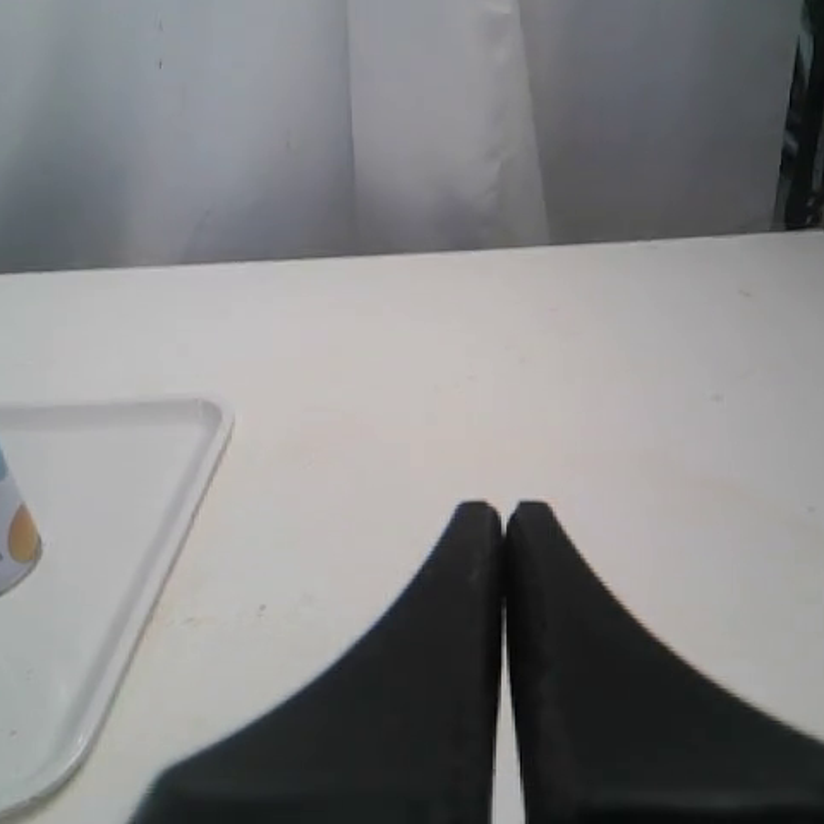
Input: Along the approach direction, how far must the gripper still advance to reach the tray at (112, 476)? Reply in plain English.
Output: Ignoring sideways offset, the tray is ahead of the fingertips along the gripper's axis by 305 millimetres.
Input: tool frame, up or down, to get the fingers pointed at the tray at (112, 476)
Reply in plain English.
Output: In the gripper's own frame, pointing straight at the tray at (112, 476) requires the gripper to move down.
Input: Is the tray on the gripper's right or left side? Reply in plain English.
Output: For alignment with the tray, the direction of travel is left.
